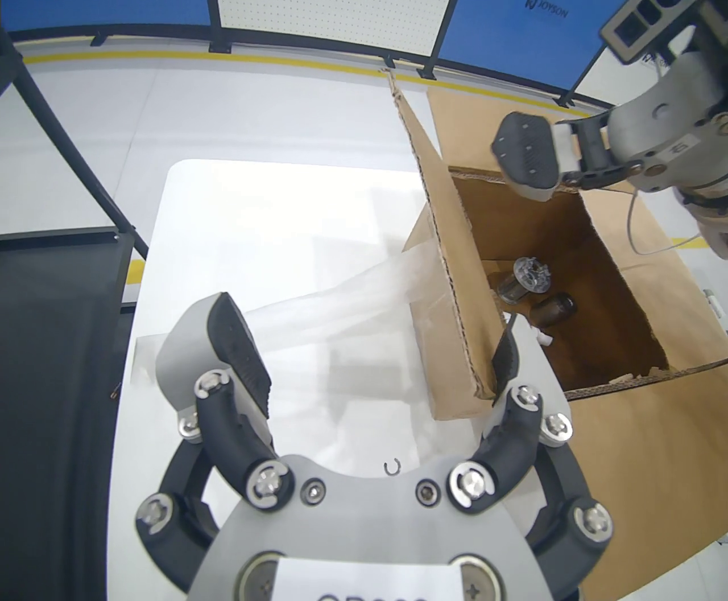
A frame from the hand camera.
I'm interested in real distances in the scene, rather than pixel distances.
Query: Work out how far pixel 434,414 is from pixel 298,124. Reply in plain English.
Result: A string stretched from pixel 434,414 to pixel 298,124 would measure 169.8 cm.
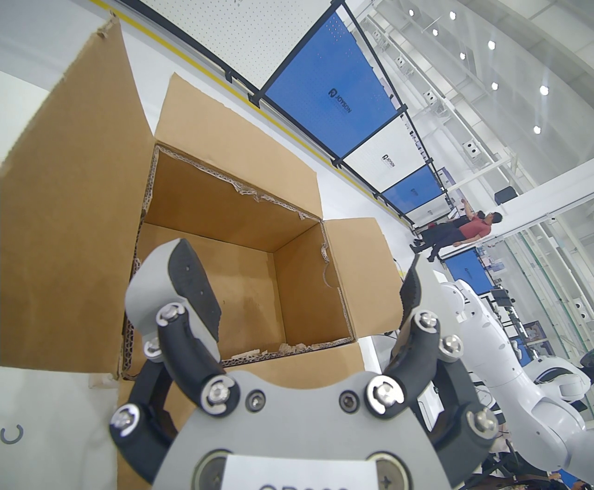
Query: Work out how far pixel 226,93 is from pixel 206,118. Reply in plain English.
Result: A string stretched from pixel 226,93 to pixel 206,118 would measure 209.5 cm.
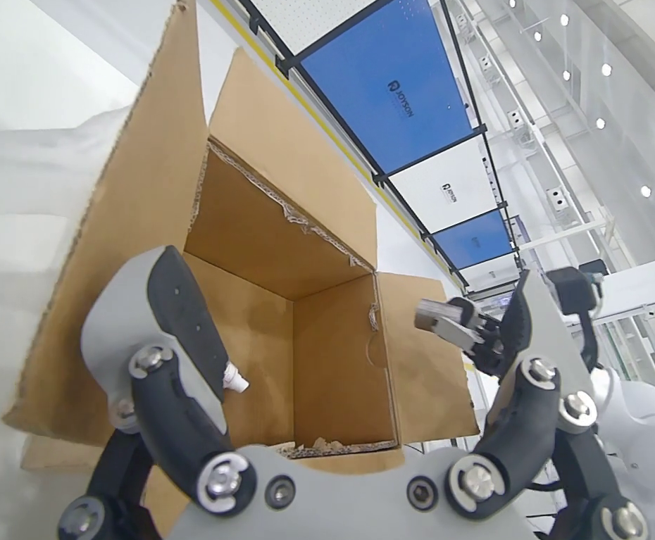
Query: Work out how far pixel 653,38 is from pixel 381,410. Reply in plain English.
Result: A string stretched from pixel 653,38 to pixel 381,410 would measure 609.0 cm.
